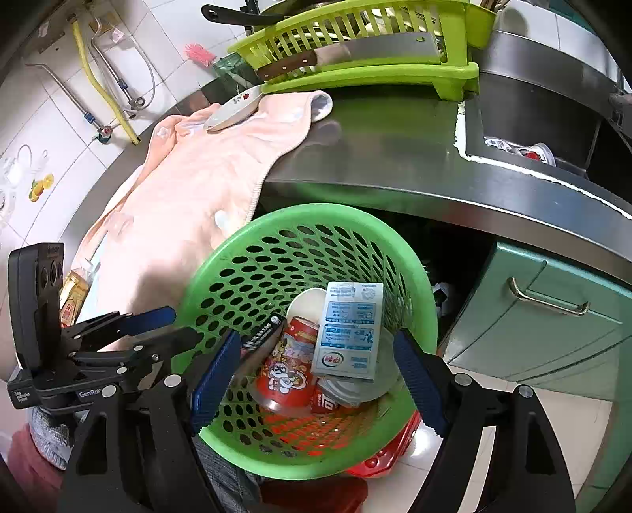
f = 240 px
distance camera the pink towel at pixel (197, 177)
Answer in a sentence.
It's roughly 0.346 m from the lens.
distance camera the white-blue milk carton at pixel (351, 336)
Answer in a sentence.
It's roughly 0.239 m from the lens.
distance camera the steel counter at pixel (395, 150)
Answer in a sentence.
It's roughly 0.230 m from the lens.
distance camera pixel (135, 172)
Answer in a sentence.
It's roughly 0.517 m from the lens.
